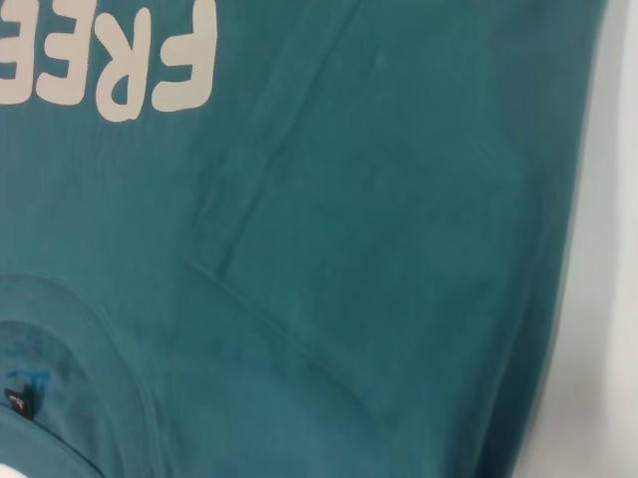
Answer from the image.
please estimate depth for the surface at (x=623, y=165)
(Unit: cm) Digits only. 19.0
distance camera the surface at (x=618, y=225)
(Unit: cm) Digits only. 19.1
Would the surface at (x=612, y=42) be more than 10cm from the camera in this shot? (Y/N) Y
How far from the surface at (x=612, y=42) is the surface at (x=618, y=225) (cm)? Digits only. 5.8
